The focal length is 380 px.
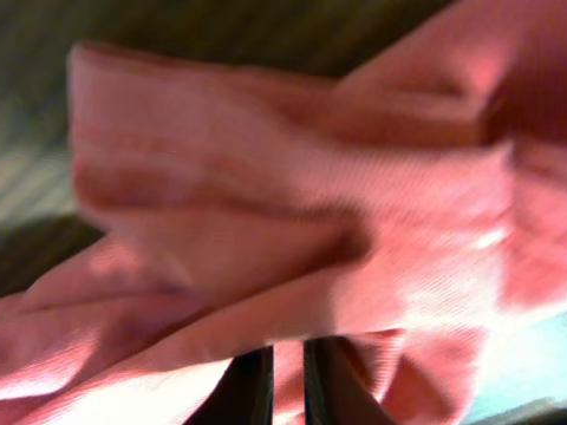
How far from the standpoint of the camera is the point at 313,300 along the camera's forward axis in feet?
0.306

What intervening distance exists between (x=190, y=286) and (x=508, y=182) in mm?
82

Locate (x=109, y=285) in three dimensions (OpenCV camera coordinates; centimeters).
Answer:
(-4.6, 1.9, 10.2)

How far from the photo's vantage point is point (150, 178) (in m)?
0.087

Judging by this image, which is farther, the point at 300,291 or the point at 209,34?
the point at 300,291

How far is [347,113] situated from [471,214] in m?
0.040

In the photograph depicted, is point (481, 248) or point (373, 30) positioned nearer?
point (373, 30)

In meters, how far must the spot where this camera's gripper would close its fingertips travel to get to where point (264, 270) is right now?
0.021

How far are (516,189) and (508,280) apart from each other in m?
0.030

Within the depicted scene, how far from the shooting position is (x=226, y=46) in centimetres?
7.2

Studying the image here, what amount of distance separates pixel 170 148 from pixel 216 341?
4.8cm

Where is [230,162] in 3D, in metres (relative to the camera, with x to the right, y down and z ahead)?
(-0.011, -0.011, 0.084)

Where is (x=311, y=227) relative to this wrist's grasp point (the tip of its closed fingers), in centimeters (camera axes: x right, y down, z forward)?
(0.6, -3.1, -0.4)

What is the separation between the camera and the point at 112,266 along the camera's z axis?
0.099 metres

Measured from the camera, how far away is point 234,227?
9.1 cm

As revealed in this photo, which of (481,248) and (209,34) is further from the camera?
(481,248)

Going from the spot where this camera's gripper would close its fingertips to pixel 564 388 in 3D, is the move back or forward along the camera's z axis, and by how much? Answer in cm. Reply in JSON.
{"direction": "forward", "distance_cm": 9.1}

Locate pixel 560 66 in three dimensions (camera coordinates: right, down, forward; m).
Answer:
(0.058, -0.031, 0.079)

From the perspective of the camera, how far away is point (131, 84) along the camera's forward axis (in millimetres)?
74

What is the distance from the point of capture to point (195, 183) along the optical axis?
0.287 ft

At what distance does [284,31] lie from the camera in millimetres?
71

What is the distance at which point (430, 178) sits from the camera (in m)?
0.086

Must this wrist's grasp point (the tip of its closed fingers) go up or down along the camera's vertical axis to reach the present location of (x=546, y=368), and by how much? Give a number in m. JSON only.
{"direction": "down", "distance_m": 0.036}

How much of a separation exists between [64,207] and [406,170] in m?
0.080
